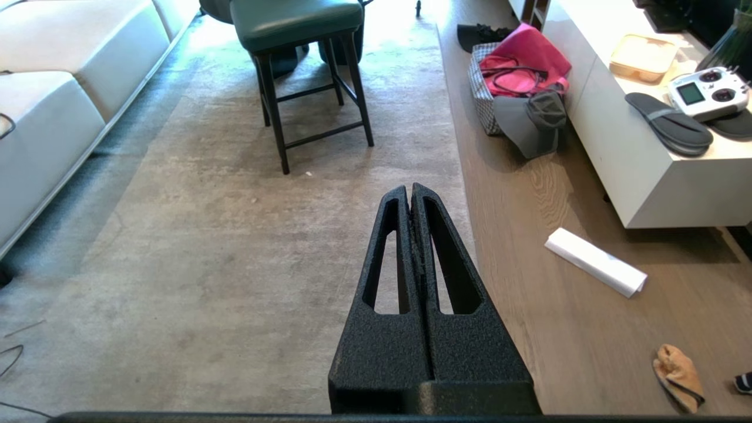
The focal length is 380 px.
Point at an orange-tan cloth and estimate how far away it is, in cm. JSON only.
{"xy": [678, 375], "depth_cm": 97.4}
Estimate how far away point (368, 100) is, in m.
1.913
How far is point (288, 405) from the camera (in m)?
1.016
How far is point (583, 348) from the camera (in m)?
1.083
